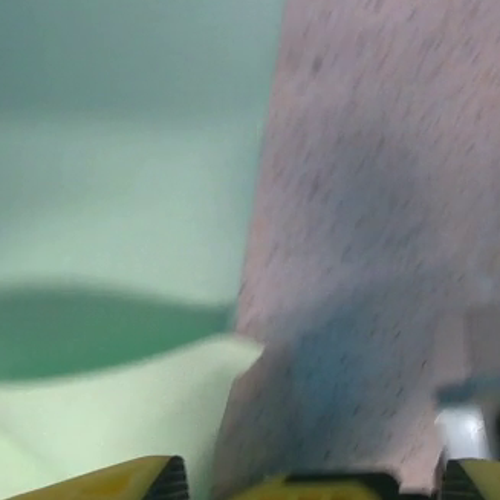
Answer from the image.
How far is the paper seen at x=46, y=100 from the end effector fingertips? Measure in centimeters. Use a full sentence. The gap between the jaw tips and the paper seen at x=46, y=100 is about 10.0 cm.
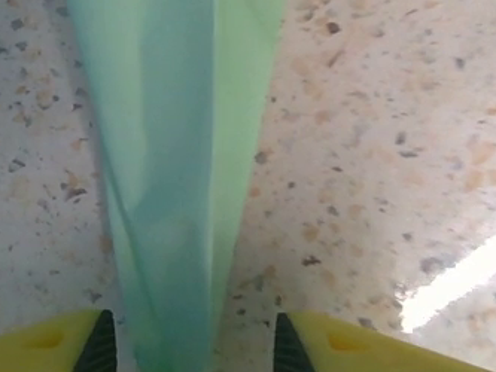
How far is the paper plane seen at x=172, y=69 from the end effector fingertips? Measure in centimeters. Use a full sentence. The gap between the jaw tips and the paper plane seen at x=172, y=69 is about 4.5 cm.
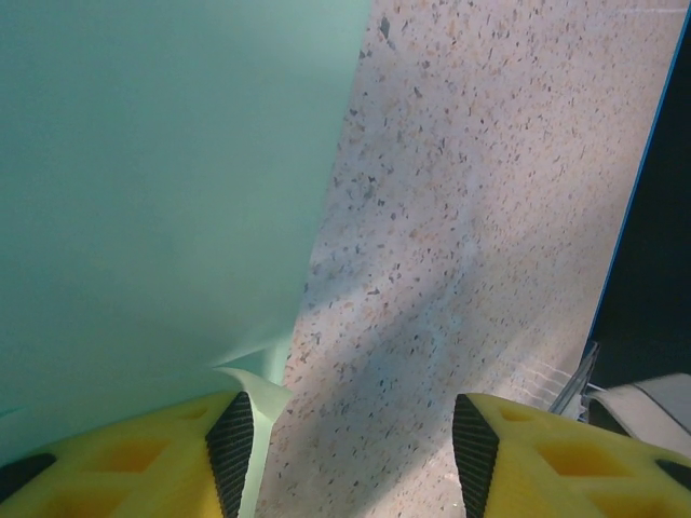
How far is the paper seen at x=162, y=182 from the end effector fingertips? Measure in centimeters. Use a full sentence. The gap between the jaw tips and the paper seen at x=162, y=182 is about 6.1 cm.
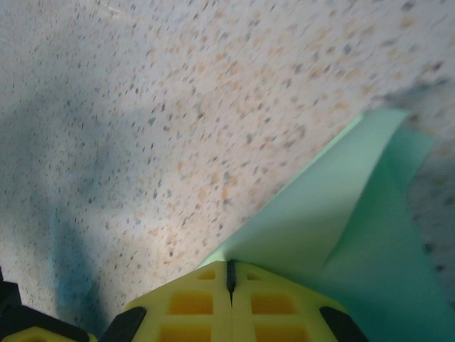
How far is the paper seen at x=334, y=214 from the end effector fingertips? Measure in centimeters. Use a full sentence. The gap between the jaw tips and the paper seen at x=334, y=214 is about 4.0 cm.
